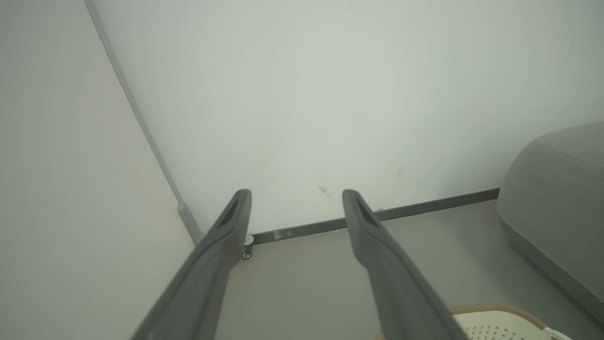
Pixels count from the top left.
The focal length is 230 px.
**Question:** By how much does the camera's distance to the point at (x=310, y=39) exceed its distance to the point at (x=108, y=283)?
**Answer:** approximately 13.9 centimeters

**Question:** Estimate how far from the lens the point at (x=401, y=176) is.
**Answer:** approximately 77.5 centimeters

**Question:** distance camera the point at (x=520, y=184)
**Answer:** approximately 53.0 centimeters

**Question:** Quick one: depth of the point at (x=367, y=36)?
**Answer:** approximately 59.4 centimeters

